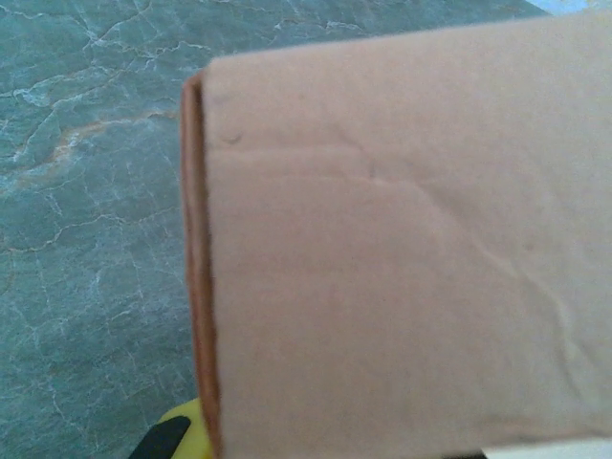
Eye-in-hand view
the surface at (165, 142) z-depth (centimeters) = 20.2
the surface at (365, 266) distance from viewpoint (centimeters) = 6.3
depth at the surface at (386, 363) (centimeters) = 6.0
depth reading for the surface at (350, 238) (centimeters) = 6.4
